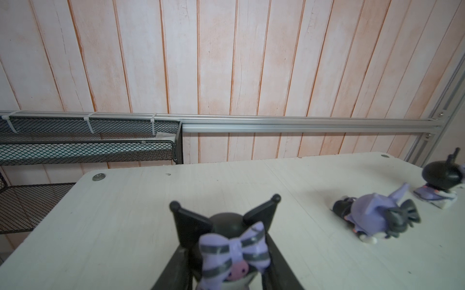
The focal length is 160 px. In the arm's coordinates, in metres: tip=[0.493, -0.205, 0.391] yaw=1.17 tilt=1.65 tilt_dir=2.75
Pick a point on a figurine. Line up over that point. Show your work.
Figurine: pixel (378, 219)
Where the gripper would land: (226, 273)
Gap right in the image ≈ 0.114 m
Gap up in the image ≈ 0.026 m
Image right, in the arm's axes = (cos(yaw), sin(yaw)) = (cos(1.17), sin(1.17)) = (0.390, 0.921)
Image up, in the arm's axes = (-sin(yaw), cos(yaw)) = (-0.921, 0.390)
Move = gap right × image right + gap up × image up = 0.114 × (0.390, 0.921) + 0.026 × (-0.921, 0.390) = (0.021, 0.115) m
Goal = tip + move = (0.493, -0.205) + (0.021, 0.115) = (0.514, -0.090) m
Length of the move = √(0.021² + 0.115²) = 0.117 m
Lined up already (within 0.02 m)? 0.117 ≥ 0.02, so no
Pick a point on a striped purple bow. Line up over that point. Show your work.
Striped purple bow: pixel (223, 252)
Where the gripper would land: (226, 273)
Gap right in the image ≈ -0.003 m
Gap up in the image ≈ -0.025 m (measured in the arm's xy plane; from this camera angle, the point appears above the landing spot)
Image right, in the arm's axes = (cos(yaw), sin(yaw)) = (cos(1.17), sin(1.17)) = (0.390, 0.921)
Image up, in the arm's axes = (-sin(yaw), cos(yaw)) = (-0.921, 0.390)
Move = gap right × image right + gap up × image up = -0.003 × (0.390, 0.921) + (-0.025) × (-0.921, 0.390) = (0.022, -0.013) m
Goal = tip + move = (0.493, -0.205) + (0.022, -0.013) = (0.515, -0.218) m
Length of the move = √(0.022² + (-0.013)²) = 0.026 m
Lined up already (within 0.02 m)? 0.026 ≥ 0.02, so no
